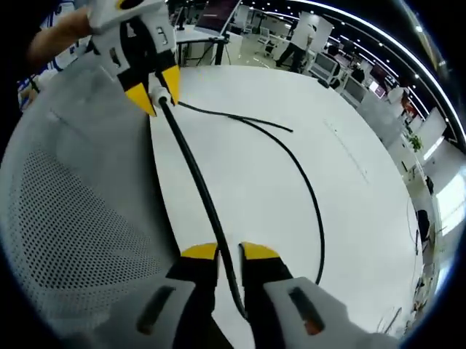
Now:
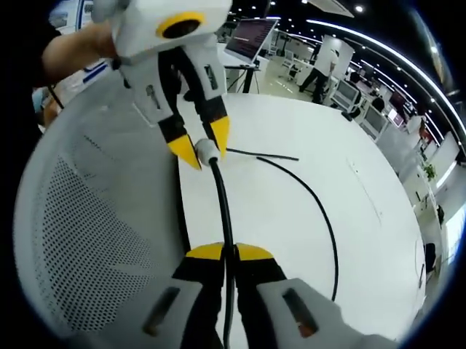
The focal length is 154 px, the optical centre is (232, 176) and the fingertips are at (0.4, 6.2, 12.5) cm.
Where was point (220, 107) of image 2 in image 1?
[171, 59]
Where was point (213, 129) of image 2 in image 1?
[165, 77]
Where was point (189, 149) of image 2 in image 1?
[144, 95]
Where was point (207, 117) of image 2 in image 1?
[159, 68]
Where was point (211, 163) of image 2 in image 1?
[161, 103]
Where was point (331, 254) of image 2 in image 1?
[315, 223]
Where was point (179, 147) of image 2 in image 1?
[134, 93]
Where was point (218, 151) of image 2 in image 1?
[167, 93]
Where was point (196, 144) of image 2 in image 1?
[151, 92]
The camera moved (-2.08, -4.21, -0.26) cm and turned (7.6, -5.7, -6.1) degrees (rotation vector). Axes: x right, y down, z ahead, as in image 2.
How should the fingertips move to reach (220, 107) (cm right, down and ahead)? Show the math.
In image 1: (171, 59)
Lens distortion: too large to triangulate
Depth by eye ≈ 13.7 cm
Right of the camera ≈ -1.1 cm
Down from the camera ≈ -6.6 cm
Offset = (right, down, depth) - fingertips = (-1.1, -6.6, 13.7) - (0.4, 6.2, 12.5) = (-1.5, -12.8, 1.2) cm
Between the fingers? no
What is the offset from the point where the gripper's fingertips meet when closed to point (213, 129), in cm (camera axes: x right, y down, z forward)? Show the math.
In image 1: (165, 77)
Lens distortion: too large to triangulate
Depth by eye ≈ 14.3 cm
Right of the camera ≈ -1.9 cm
Down from the camera ≈ -4.5 cm
Offset = (right, down, depth) - fingertips = (-1.9, -4.5, 14.3) - (0.4, 6.2, 12.5) = (-2.3, -10.7, 1.8) cm
Between the fingers? no
